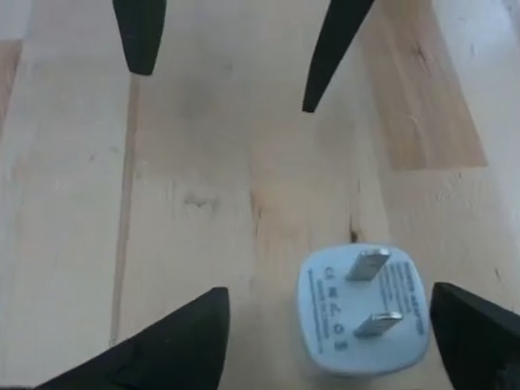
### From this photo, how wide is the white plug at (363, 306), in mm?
Somewhere near 29 mm.

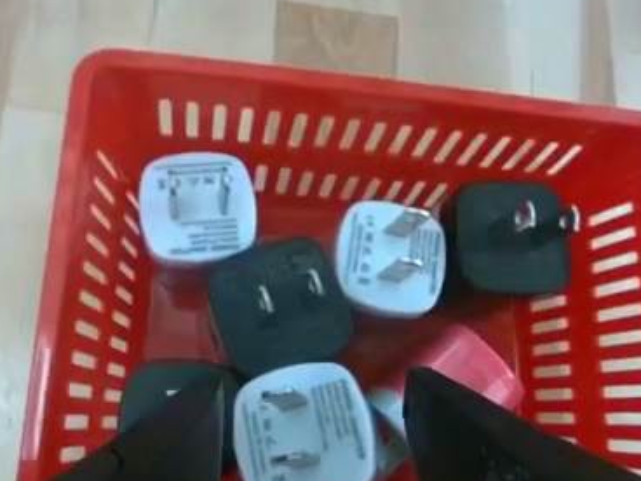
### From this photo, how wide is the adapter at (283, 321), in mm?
Somewhere near 33 mm.

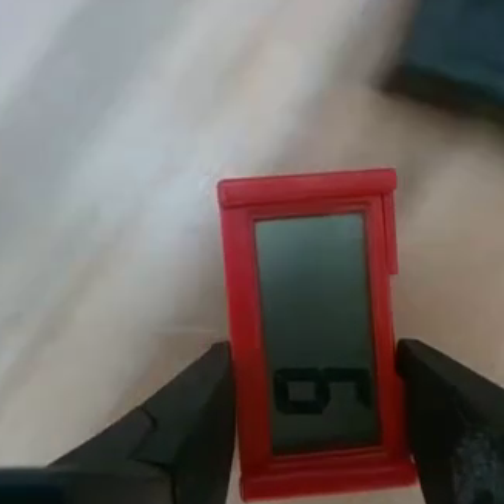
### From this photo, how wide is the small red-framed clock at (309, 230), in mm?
Somewhere near 32 mm.

